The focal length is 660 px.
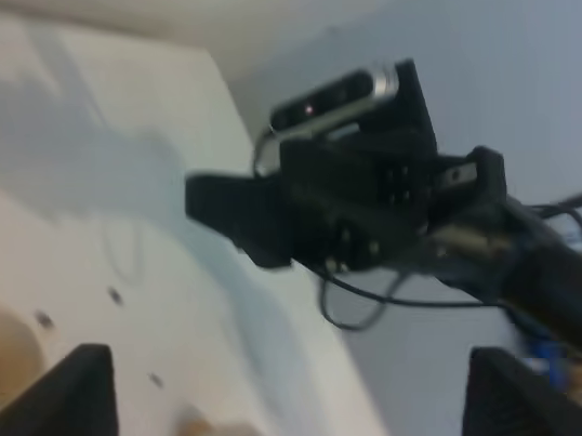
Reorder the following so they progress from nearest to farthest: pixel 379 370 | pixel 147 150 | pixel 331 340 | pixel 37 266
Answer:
pixel 37 266, pixel 147 150, pixel 331 340, pixel 379 370

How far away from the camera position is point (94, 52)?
45.8 centimetres

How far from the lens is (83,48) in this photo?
0.447 m

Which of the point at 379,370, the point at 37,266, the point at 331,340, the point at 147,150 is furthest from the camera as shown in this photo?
the point at 379,370

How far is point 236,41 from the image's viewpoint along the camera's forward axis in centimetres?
78.5

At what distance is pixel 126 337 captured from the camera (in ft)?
1.246

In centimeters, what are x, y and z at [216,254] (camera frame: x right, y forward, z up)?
(-5.9, 52.5, -2.9)

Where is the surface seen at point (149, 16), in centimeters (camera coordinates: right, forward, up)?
(-12.9, 59.4, 18.4)

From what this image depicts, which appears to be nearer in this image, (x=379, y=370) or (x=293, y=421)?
(x=293, y=421)

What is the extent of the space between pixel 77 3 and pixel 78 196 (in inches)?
7.59

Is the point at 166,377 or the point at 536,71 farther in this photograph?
the point at 536,71

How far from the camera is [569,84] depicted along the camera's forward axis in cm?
89.5

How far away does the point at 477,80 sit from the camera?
922 mm

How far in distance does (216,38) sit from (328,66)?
0.867 ft

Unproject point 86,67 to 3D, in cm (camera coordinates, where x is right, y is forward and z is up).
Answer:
(-13.9, 44.0, 10.2)

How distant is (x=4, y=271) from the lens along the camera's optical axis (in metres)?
0.311

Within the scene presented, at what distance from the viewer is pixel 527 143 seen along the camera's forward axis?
3.050 feet

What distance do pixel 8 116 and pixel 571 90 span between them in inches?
30.26

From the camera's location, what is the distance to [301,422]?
0.561 m

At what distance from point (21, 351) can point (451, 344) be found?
0.799 metres

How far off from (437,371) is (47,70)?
78.5cm

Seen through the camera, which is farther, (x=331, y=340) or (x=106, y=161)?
(x=331, y=340)

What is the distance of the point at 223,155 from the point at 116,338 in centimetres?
26.9
